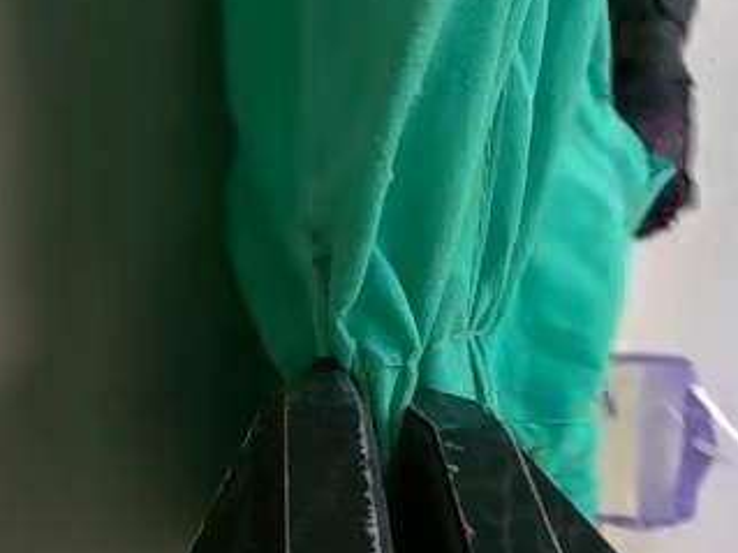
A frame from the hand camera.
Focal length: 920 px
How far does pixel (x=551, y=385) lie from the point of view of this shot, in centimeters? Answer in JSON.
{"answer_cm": 16.5}
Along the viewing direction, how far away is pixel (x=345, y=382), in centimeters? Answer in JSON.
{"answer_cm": 8.1}
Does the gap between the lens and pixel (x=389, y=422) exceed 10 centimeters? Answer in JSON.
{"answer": false}
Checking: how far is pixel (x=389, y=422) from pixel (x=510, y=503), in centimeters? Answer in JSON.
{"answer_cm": 1.6}
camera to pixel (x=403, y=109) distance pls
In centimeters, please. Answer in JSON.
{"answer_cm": 8.4}
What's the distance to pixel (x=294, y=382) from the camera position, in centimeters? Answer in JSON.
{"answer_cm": 8.0}
